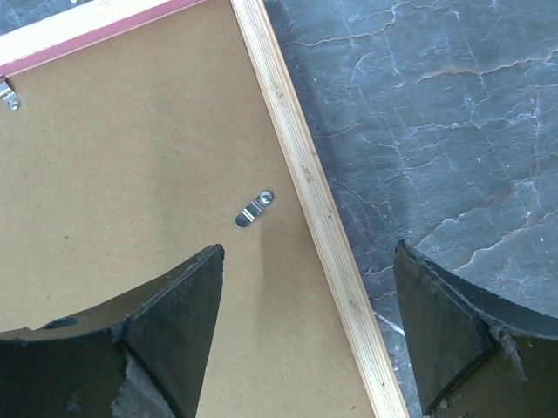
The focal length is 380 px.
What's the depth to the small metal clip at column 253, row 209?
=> approximately 20.0 cm
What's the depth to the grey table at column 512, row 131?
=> approximately 18.3 cm
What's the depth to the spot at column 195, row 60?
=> approximately 20.9 cm
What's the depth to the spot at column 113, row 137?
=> approximately 21.3 cm
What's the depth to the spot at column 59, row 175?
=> approximately 21.6 cm
